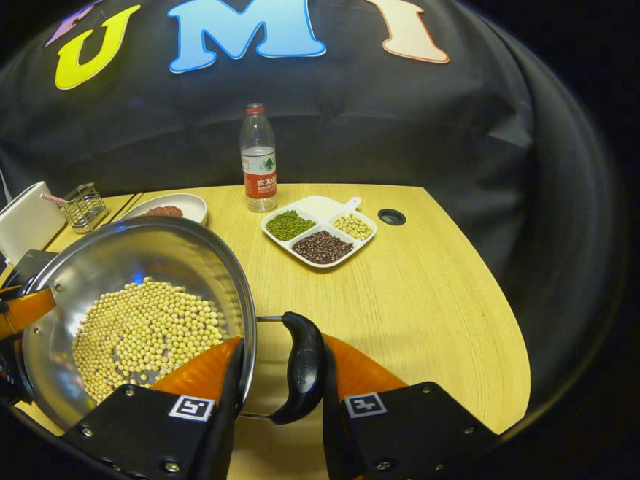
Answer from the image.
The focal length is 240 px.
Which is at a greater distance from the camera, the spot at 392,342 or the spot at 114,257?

the spot at 392,342

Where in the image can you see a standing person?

no standing person in view

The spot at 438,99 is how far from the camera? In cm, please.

39.0 cm

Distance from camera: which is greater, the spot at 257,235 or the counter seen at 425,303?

the spot at 257,235

